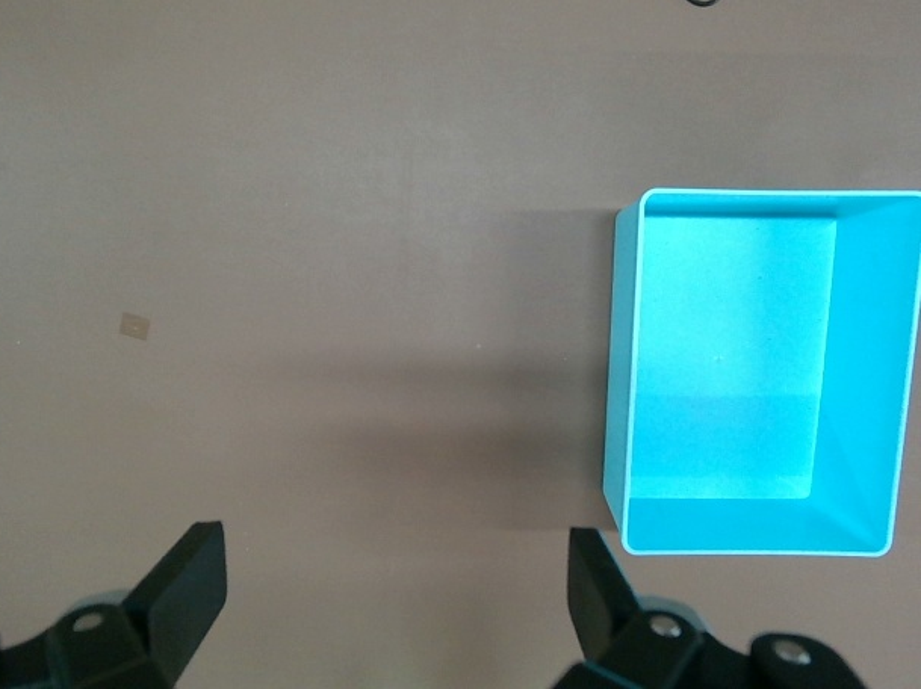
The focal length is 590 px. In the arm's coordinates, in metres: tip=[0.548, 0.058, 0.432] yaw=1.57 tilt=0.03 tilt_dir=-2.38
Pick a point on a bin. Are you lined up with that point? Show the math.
Bin: at (620, 358)
Where the gripper would land: (434, 346)
Gap right in the picture ~ 0.175 m
Gap up in the picture ~ -0.006 m
Picture right, in the arm's axes = (cos(yaw), sin(yaw)) = (cos(1.57), sin(1.57)) = (0.001, 1.000)
Picture up, in the arm's axes = (-sin(yaw), cos(yaw)) = (-1.000, 0.001)
Move = gap right * picture right + gap up * picture up = 0.175 * (0.001, 1.000) + (-0.006) * (-1.000, 0.001) = (0.006, 0.175) m
New position = tip + move = (0.548, 0.058) + (0.006, 0.175) = (0.554, 0.233) m
Length of the move = sqrt(0.006**2 + 0.175**2) = 0.175 m
Lined up (within 0.02 m)? 0.175 >= 0.02, so no
